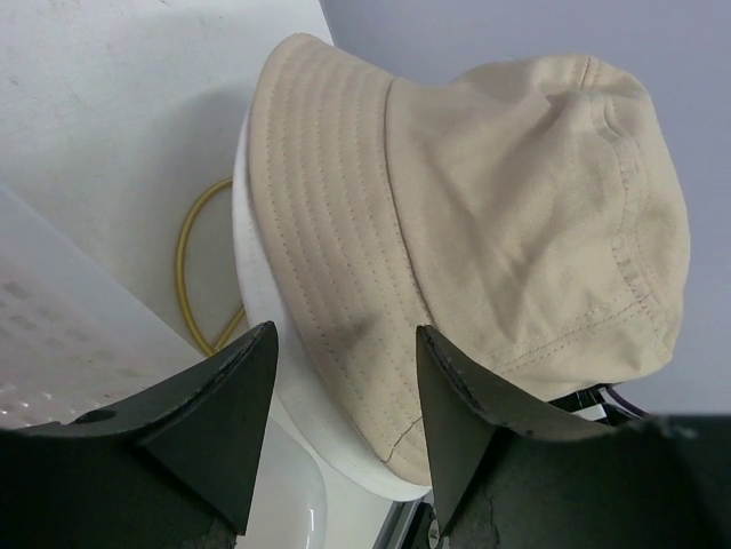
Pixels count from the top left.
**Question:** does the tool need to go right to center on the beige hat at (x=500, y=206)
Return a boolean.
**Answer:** true

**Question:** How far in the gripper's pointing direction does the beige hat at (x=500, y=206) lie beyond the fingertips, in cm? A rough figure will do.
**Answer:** The beige hat at (x=500, y=206) is 4 cm ahead.

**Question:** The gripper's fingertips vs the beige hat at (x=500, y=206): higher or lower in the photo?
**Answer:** In the photo, the gripper's fingertips appear lower than the beige hat at (x=500, y=206).

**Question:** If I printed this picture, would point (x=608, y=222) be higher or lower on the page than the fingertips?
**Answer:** Point (x=608, y=222) is higher in the picture.

